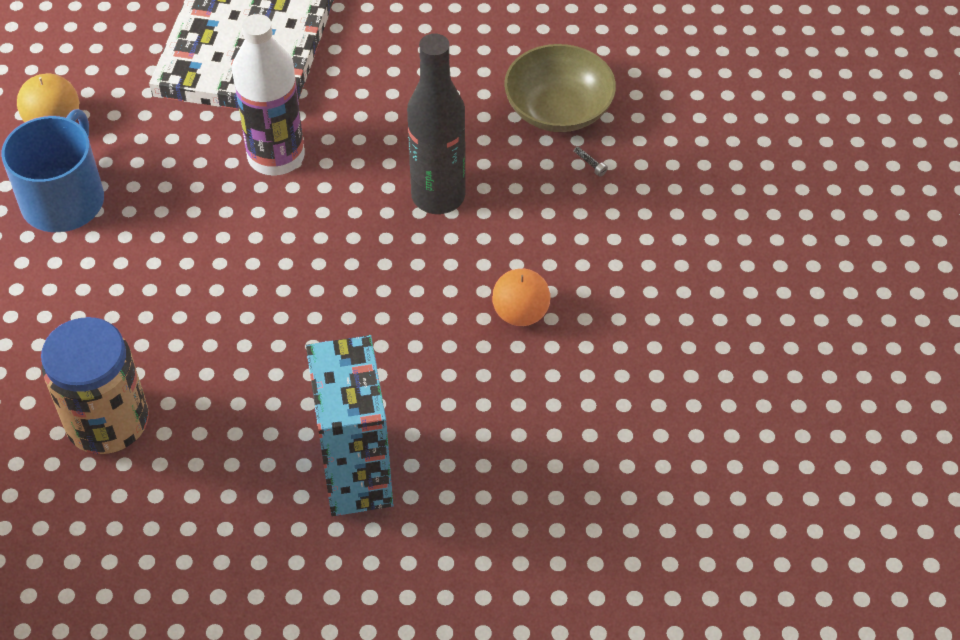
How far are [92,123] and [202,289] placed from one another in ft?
0.910

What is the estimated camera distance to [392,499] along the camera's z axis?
154.7 centimetres

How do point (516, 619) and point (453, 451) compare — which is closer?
point (516, 619)

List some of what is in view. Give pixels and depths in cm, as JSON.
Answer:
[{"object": "bolt", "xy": [592, 162], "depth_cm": 179.7}, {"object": "bottle", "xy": [436, 132], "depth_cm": 165.7}]

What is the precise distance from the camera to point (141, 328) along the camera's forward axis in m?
1.678

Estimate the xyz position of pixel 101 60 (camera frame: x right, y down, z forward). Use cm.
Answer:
(-44.6, -30.6, 189.8)

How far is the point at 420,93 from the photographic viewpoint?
5.375ft

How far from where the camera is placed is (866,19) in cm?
194.2

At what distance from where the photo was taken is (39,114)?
1.787m

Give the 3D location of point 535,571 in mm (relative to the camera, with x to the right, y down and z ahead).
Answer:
(52, 237, 1520)

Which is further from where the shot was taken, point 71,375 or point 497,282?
point 497,282

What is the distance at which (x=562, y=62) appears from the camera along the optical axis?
73.70 inches

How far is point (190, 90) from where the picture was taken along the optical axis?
1843 millimetres

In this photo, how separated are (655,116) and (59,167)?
67.5 cm

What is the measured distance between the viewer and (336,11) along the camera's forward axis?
194.6 centimetres

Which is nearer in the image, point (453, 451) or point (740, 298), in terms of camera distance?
point (453, 451)

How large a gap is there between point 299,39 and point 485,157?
0.272 meters

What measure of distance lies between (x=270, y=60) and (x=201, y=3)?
0.966 ft
